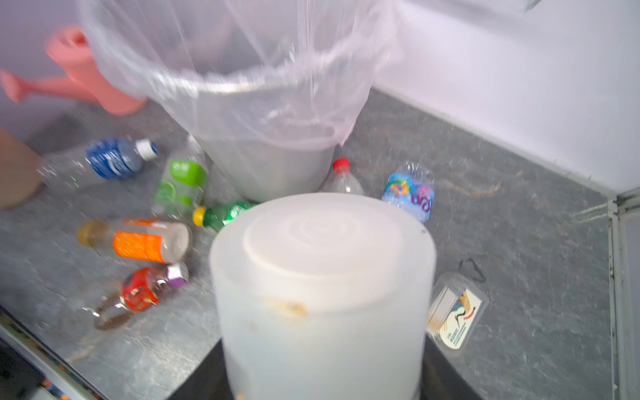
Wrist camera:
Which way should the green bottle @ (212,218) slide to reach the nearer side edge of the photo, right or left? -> left
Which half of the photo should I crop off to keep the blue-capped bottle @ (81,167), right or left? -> right
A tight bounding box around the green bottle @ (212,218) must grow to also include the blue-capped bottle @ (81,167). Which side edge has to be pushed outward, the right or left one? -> left
